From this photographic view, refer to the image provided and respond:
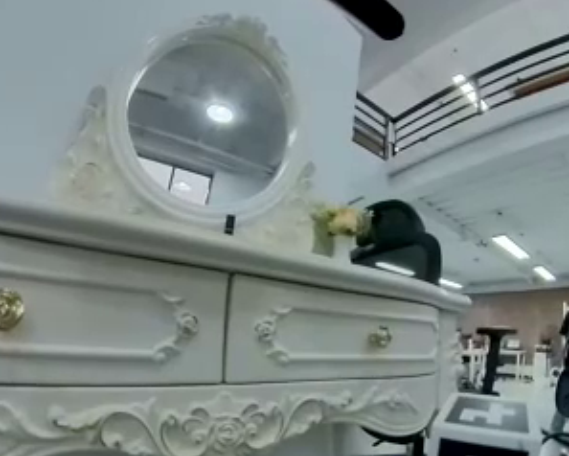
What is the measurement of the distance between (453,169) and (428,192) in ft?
1.721

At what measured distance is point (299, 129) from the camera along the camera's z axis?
949 mm

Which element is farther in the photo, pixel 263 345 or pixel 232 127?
pixel 232 127

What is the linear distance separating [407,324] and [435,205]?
4067mm

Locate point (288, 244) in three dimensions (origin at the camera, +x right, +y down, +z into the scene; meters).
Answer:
(0.009, 0.044, 0.813)

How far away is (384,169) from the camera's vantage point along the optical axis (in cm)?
371.4

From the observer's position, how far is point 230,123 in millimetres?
933

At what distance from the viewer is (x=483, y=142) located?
8.264ft

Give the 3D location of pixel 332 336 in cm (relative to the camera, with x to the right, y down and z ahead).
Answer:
(5.8, 13.8, 35.1)

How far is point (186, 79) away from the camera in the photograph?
89.0cm

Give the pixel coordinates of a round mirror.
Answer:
[205,125]

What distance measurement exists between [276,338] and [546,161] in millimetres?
3429

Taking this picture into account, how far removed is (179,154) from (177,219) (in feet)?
0.728

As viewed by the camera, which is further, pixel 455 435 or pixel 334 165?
pixel 334 165

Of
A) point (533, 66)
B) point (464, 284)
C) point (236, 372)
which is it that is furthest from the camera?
point (464, 284)

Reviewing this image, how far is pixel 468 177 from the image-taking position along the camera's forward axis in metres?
2.799

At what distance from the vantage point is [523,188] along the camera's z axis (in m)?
2.862

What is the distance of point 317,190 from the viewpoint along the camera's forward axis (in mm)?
926
